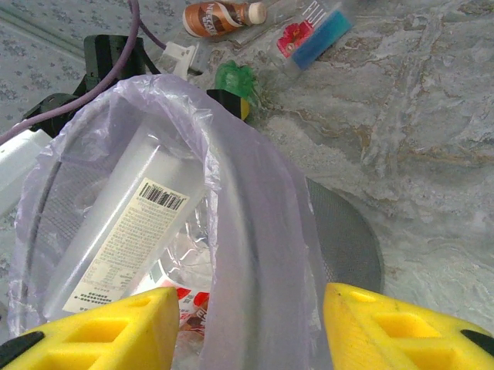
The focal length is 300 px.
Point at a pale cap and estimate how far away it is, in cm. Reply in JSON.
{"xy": [257, 12], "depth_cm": 50.3}
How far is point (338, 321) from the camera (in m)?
0.080
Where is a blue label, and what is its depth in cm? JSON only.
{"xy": [316, 35], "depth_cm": 40.8}
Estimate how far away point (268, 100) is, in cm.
49.0
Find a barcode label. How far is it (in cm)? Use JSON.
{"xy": [127, 220], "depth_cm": 19.9}
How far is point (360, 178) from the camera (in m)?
0.375
